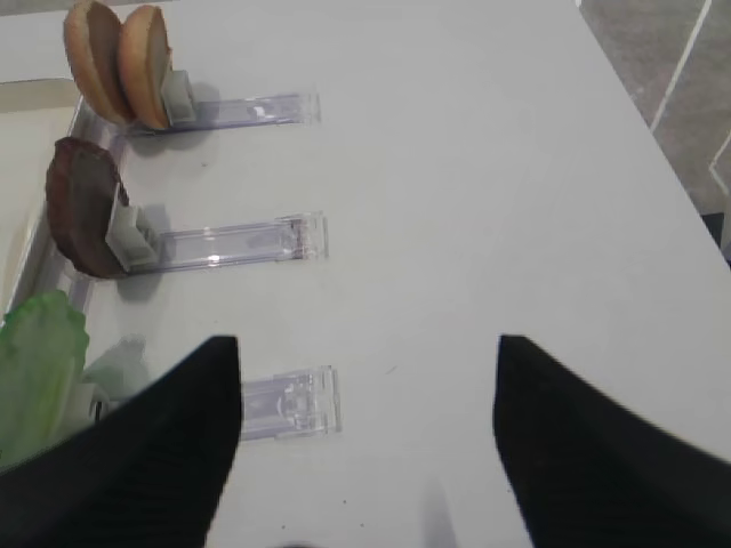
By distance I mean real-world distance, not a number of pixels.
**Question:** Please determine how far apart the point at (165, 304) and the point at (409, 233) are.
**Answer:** 17.7 centimeters

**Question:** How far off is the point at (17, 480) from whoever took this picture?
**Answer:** 6.6 centimeters

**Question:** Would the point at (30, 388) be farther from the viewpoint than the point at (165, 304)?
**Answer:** no

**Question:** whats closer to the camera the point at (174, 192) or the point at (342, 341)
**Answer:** the point at (342, 341)

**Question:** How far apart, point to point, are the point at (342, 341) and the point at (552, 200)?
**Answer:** 19.3 centimeters

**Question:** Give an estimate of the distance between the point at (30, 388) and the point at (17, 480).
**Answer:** 23.9 centimeters

